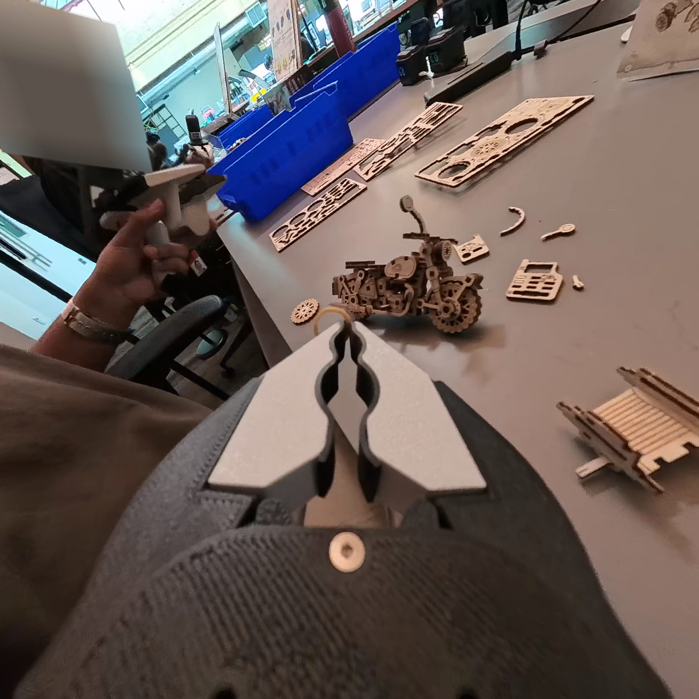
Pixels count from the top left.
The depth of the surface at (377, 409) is 3.3 inches.
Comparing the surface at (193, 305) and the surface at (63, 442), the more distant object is the surface at (193, 305).
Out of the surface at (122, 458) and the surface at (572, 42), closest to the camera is the surface at (122, 458).
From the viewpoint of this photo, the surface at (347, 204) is 17.3 inches away.
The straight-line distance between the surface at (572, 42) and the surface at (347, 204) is 15.2 inches.
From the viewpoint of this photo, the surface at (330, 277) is 13.1 inches away.
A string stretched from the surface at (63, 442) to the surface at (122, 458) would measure 1.4 inches.
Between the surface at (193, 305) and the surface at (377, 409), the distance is 17.1 inches.
